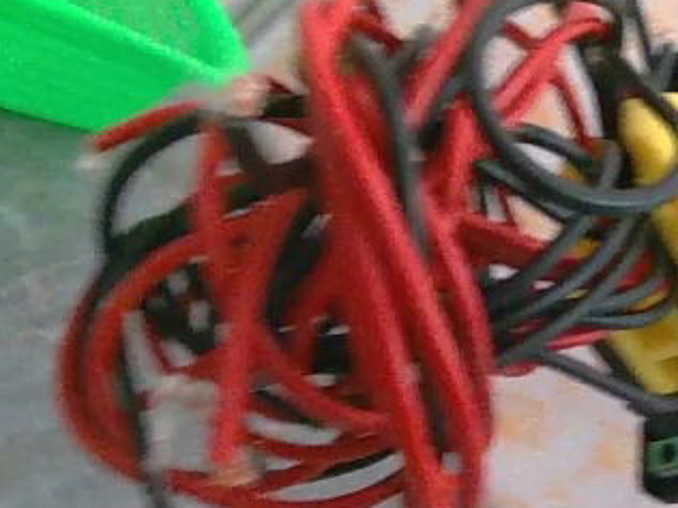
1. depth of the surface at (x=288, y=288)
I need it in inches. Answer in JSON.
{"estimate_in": 4.5}
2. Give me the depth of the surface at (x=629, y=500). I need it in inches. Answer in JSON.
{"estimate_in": 26.9}
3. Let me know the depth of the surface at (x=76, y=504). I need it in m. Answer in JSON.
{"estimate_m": 0.365}
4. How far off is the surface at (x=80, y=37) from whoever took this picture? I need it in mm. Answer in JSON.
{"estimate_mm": 441}
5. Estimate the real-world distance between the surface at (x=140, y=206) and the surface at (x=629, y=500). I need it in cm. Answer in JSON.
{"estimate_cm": 45.8}
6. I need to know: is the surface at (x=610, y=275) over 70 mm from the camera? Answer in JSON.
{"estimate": true}
